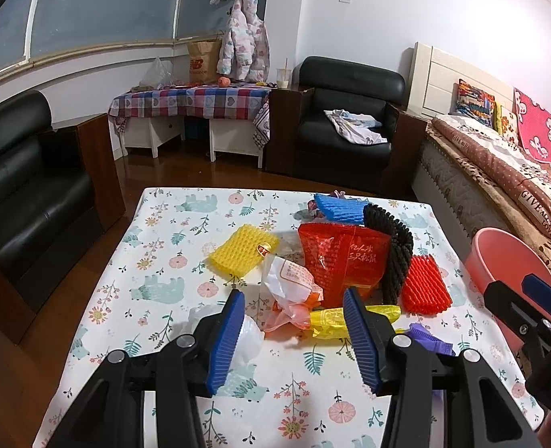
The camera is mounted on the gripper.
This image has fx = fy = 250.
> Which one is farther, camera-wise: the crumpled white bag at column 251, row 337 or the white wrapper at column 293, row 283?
The white wrapper is the farther one.
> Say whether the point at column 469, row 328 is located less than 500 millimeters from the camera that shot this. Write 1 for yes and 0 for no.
1
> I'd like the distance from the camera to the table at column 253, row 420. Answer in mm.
149 millimeters or so.
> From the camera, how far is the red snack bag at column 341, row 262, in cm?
Maybe 22.5 centimeters.
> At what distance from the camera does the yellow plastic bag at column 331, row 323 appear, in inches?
About 8.1 inches.
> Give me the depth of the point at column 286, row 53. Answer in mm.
1592 millimeters.
